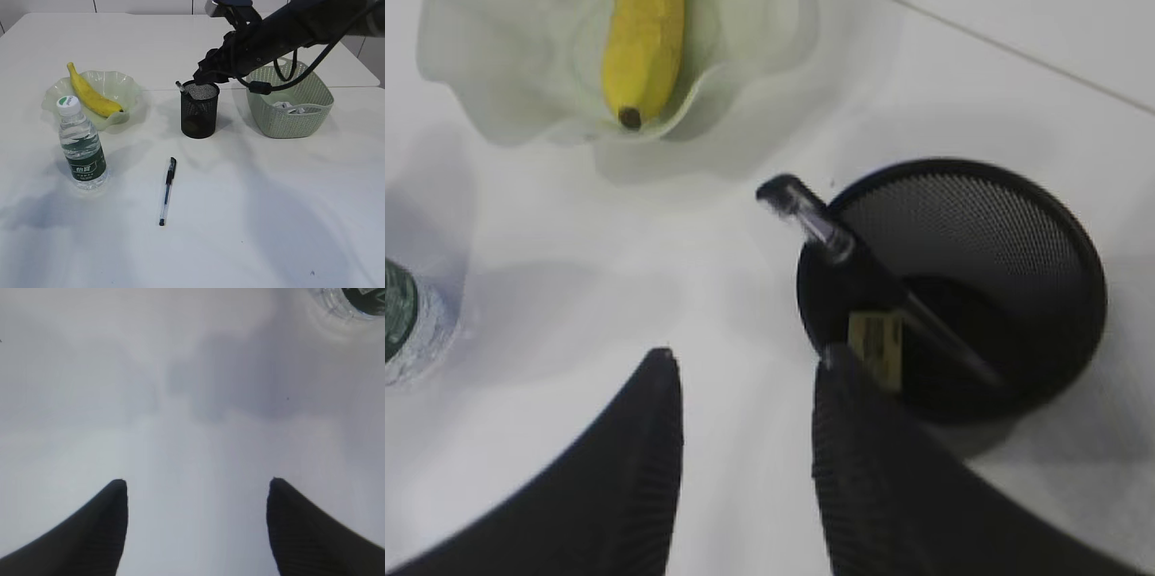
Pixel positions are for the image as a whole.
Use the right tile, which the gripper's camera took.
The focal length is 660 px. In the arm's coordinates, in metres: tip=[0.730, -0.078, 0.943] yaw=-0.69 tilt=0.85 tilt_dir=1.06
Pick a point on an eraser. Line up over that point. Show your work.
Eraser: pixel (881, 352)
Spot straight below the gripper: (817, 444)
Offset right in the picture ≈ 0.029 m
Offset up in the picture ≈ 0.031 m
Picture right, in the arm's axes = (cos(yaw), sin(yaw)) = (cos(-0.69), sin(-0.69)) = (0.771, -0.637)
Picture up, in the arm's axes = (-sin(yaw), cos(yaw)) = (0.637, 0.771)
Move = offset right · picture right + offset up · picture up = 0.029 · (0.771, -0.637) + 0.031 · (0.637, 0.771) = (0.042, 0.005) m
Goal = tip + move = (0.730, -0.078) + (0.042, 0.005) = (0.772, -0.073) m
Distance to move = √(0.042² + 0.005²) = 0.042 m
Lined up already (within 0.02 m)? 0.042 ≥ 0.02, so no
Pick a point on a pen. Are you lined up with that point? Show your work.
Pen: pixel (854, 269)
Spot straight below the gripper: (817, 444)
Offset right in the picture ≈ 0.021 m
Offset up in the picture ≈ 0.045 m
Picture right, in the arm's axes = (cos(yaw), sin(yaw)) = (cos(-0.69), sin(-0.69)) = (0.771, -0.637)
Picture up, in the arm's axes = (-sin(yaw), cos(yaw)) = (0.637, 0.771)
Move = offset right · picture right + offset up · picture up = 0.021 · (0.771, -0.637) + 0.045 · (0.637, 0.771) = (0.045, 0.021) m
Goal = tip + move = (0.730, -0.078) + (0.045, 0.021) = (0.775, -0.057) m
Distance to move = √(0.045² + 0.021²) = 0.050 m
Lined up (within 0.02 m)? 0.050 ≥ 0.02, so no
